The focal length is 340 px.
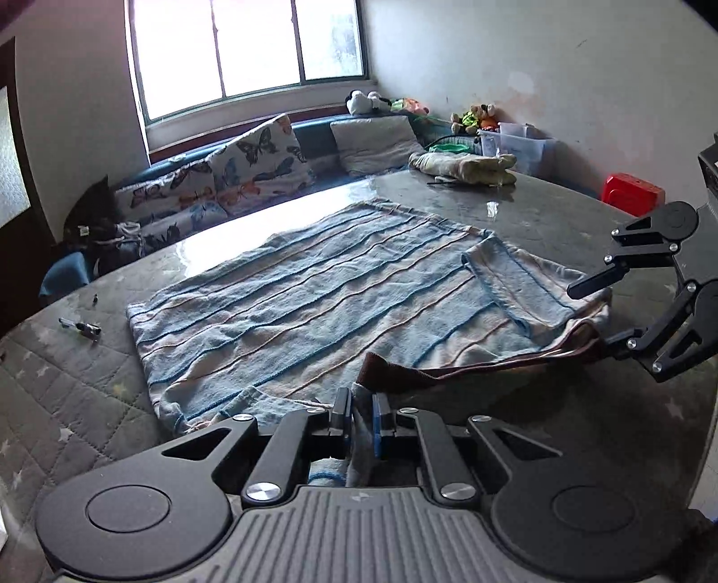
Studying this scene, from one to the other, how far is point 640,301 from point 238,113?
2.838 m

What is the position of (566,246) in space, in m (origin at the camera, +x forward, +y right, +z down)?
(0.385, 0.279, -0.093)

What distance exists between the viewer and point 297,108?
242.8 cm

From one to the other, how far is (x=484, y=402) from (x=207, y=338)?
0.250 m

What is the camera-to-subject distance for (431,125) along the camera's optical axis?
2211mm

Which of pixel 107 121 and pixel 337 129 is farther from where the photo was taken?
pixel 337 129

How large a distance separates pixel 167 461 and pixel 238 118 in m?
2.872

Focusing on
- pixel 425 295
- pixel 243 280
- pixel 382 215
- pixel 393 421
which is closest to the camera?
pixel 393 421

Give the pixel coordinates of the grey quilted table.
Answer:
(67, 395)

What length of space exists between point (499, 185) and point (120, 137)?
2.077 m

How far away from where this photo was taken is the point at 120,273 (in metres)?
0.469

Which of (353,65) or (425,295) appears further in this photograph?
(353,65)

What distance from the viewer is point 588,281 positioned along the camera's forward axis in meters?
0.238

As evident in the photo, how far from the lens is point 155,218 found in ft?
4.937

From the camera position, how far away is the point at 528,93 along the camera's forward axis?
1563mm

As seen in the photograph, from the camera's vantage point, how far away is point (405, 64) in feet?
7.434

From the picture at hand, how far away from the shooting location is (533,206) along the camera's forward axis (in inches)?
20.01

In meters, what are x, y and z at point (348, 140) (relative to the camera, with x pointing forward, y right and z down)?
(2.011, -0.089, -1.171)
